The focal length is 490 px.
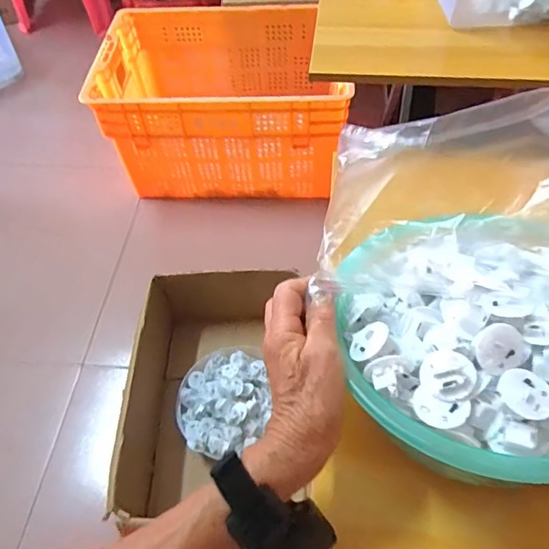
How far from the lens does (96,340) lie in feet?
3.694

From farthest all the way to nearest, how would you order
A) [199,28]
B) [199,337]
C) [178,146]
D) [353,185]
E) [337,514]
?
[199,28] → [178,146] → [199,337] → [353,185] → [337,514]

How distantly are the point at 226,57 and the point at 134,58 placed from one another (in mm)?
245

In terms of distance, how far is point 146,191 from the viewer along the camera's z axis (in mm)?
1280

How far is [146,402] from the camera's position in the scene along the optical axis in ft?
3.006

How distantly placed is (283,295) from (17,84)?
67.59 inches

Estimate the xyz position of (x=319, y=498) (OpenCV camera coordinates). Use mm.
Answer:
(36, 179, 392)

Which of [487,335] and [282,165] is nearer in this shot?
[487,335]

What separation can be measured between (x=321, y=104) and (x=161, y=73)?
56.0 centimetres

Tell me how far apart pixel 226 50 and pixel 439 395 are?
1254 millimetres

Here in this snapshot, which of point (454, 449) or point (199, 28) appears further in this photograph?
point (199, 28)

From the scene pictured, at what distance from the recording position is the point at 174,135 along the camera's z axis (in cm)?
111.1

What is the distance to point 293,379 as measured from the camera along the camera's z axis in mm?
323

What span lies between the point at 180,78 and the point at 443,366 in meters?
1.276

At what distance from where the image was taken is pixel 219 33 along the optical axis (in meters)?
1.298

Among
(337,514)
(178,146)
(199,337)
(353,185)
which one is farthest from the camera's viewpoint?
(178,146)

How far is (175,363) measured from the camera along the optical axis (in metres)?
1.016

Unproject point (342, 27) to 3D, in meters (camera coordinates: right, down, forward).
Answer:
(0.116, -0.423, 0.842)

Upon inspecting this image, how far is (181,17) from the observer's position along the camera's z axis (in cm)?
126.0

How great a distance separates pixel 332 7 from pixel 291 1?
18.92 inches

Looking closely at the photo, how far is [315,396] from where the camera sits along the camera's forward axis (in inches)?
12.42

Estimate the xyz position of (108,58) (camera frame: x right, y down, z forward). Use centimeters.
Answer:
(-38.6, -50.3, 113.6)
